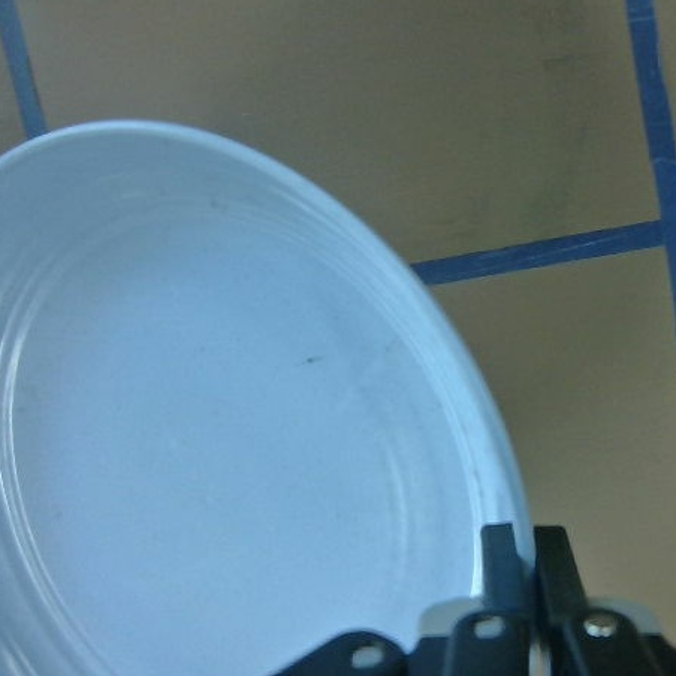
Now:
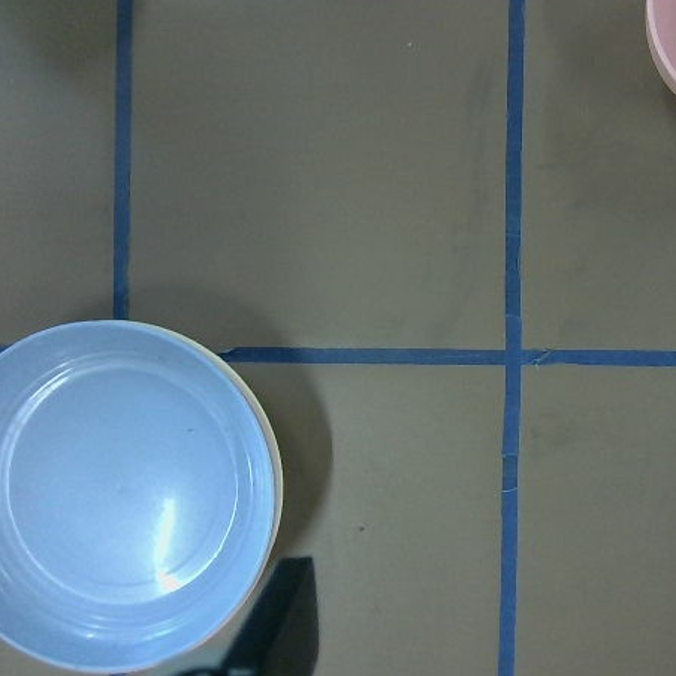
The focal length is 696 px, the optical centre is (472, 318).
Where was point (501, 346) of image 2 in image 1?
[654, 214]
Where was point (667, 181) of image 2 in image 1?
out of view
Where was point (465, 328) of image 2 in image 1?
[588, 196]
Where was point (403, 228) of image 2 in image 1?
[454, 51]
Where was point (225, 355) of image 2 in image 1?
hidden
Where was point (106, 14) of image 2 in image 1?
out of view
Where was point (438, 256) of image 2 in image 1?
[522, 85]
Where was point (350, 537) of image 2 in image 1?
hidden
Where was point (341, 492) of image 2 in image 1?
hidden
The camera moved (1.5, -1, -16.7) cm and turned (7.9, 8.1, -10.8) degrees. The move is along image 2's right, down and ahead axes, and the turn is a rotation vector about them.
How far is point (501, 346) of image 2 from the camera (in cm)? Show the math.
Match in image 1: (654, 214)
Lens distortion: small
Without the rotation = (654, 214) rotated by (-7.9, -8.1, 10.8) degrees = (558, 337)
Shift in x = 558 - 501 = 57 px
Pixels from centre = 558 - 472 = 86 px
Depth = (focal length × move right - pixels from centre × move ahead) / shift = (696 × 1.5 - 86 × (-16.7)) / 57 = (1044 - (-1436.2)) / 57 = 2480.2 / 57 = 43.5 cm
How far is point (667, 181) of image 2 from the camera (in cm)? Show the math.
Match in image 1: out of view, so can't triangulate
Depth ≈ 43.9 cm
